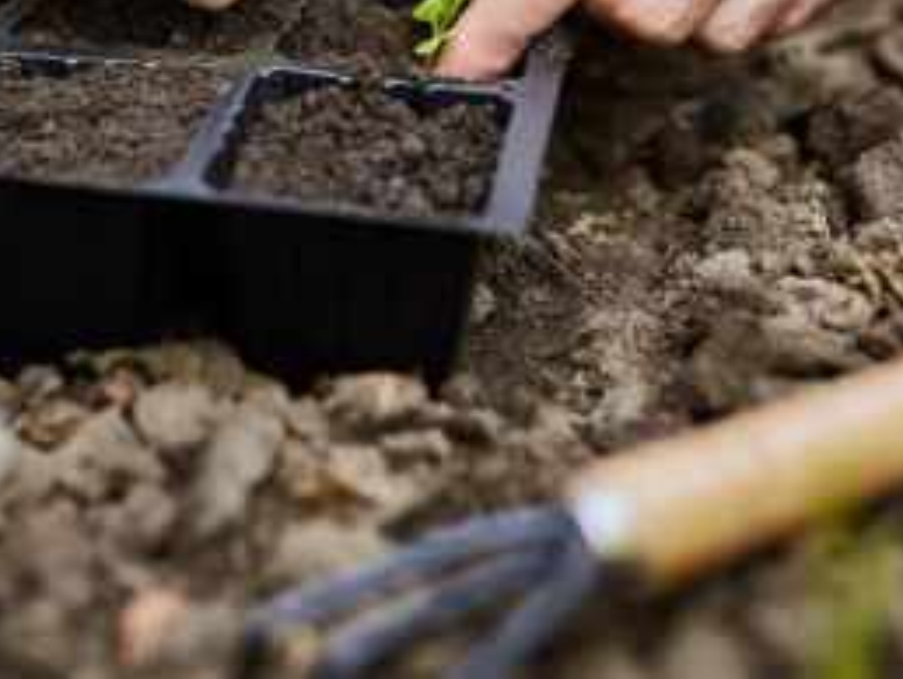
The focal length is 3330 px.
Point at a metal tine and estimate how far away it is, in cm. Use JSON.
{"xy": [407, 568], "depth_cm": 56.2}
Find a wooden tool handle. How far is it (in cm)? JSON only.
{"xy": [810, 453], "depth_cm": 56.3}
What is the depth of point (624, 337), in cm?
67.6
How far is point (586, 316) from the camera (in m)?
0.689
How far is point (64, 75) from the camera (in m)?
0.696
